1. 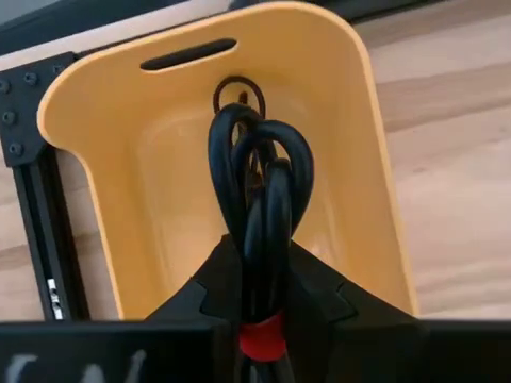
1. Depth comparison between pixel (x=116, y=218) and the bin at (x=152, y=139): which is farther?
bin at (x=152, y=139)
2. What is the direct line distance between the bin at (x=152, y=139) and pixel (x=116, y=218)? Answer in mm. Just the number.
58
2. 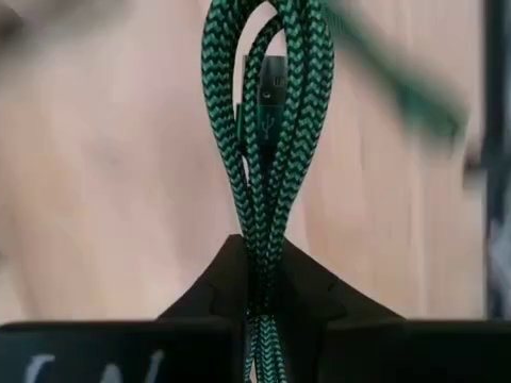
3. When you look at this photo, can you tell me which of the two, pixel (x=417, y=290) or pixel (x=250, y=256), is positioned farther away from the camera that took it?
pixel (x=417, y=290)
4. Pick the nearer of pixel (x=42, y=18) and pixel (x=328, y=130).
pixel (x=42, y=18)
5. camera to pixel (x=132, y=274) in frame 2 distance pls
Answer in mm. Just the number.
212
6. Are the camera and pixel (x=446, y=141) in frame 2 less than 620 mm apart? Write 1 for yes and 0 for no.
1
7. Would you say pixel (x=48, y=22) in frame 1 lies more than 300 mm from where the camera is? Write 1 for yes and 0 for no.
1
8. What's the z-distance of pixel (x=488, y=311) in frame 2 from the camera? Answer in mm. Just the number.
309
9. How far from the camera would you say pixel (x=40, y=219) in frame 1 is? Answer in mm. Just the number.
214
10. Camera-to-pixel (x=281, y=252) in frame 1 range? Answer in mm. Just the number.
84
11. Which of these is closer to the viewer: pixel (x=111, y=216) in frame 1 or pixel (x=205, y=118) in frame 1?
pixel (x=111, y=216) in frame 1
